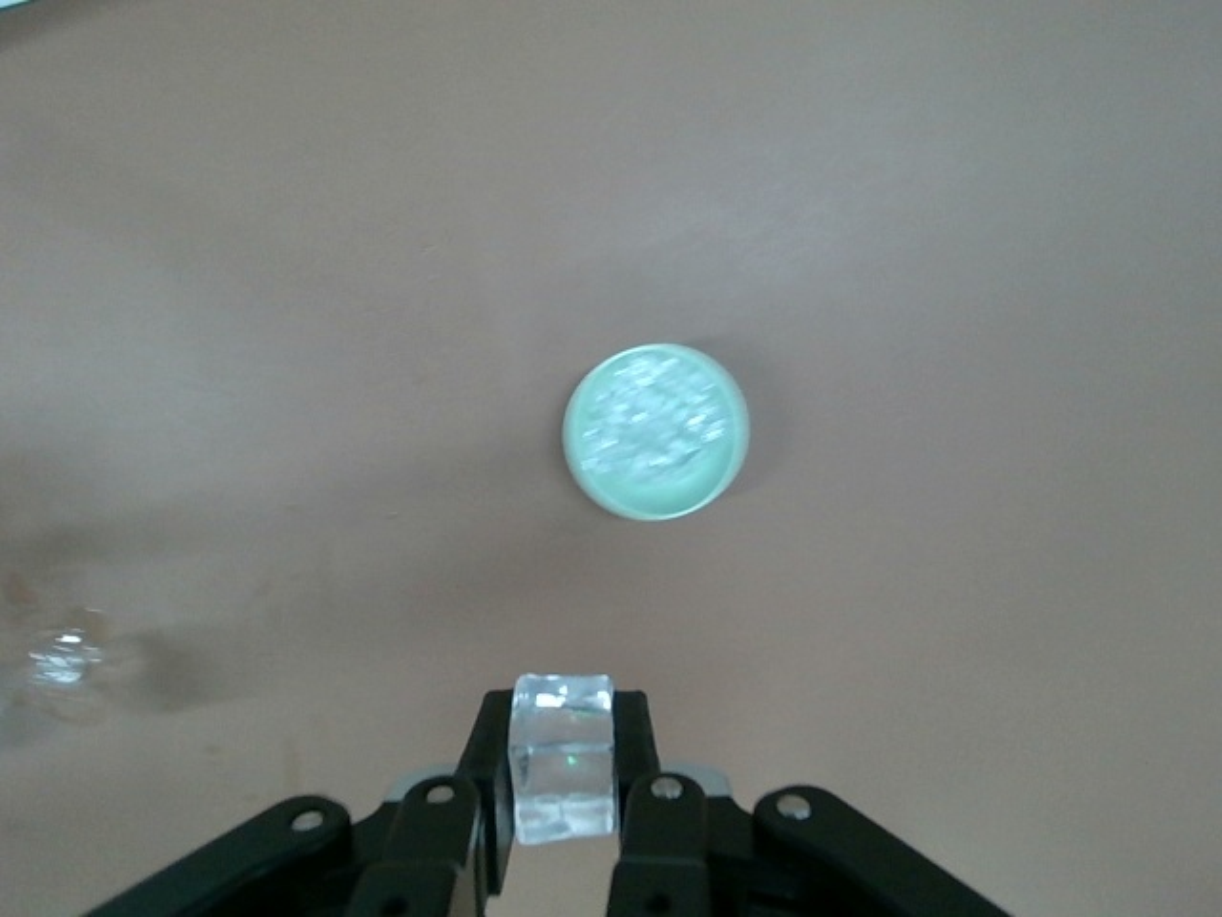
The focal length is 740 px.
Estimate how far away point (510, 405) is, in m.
0.621
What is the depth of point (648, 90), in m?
0.572
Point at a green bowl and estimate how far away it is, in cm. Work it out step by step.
Location: (655, 430)
Edge pixels: (562, 432), (749, 432)
Size in the image = 749 - 562 = 187 px
Physical size ≈ 14.3 cm
Distance from the camera = focal length * physical size / size in the image = 740 * 14.3 / 187 = 56.6 cm
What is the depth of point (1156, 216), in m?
0.570
